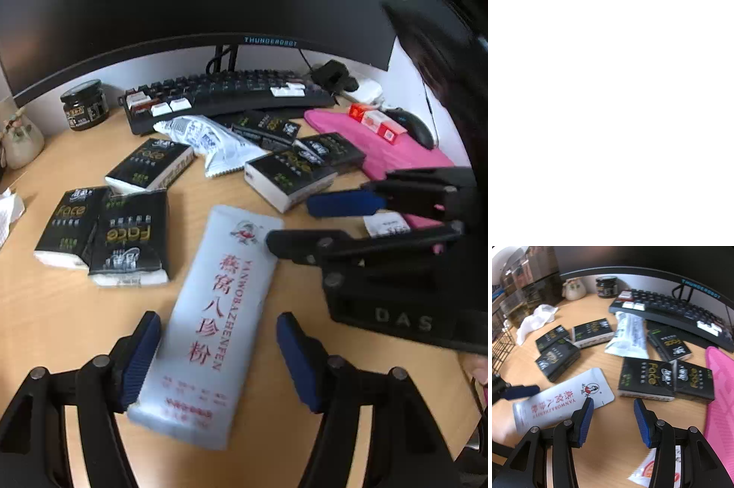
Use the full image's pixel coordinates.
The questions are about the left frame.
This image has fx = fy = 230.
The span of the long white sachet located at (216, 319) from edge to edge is 4.6 centimetres.
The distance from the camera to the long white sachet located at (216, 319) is 11.8 centimetres.
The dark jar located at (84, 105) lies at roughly 23.2 centimetres from the camera.
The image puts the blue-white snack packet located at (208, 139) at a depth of 17.8 centimetres.
